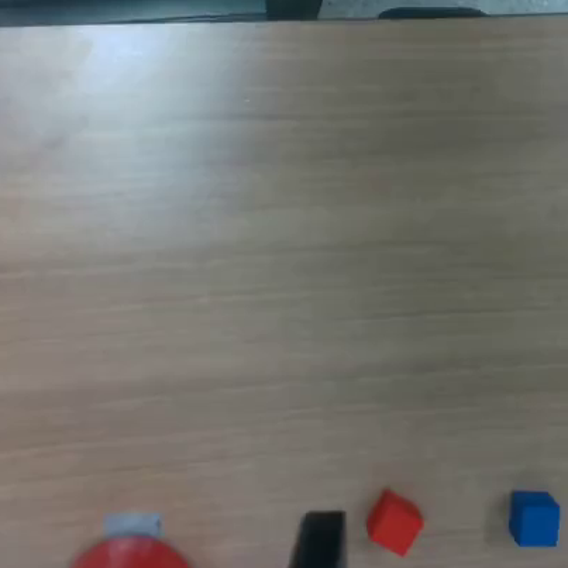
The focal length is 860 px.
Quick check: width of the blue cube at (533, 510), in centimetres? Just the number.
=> 3.1
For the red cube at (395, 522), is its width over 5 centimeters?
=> No.
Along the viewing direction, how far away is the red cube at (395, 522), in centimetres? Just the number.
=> 52.6
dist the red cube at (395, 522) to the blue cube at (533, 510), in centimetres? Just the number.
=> 8.8
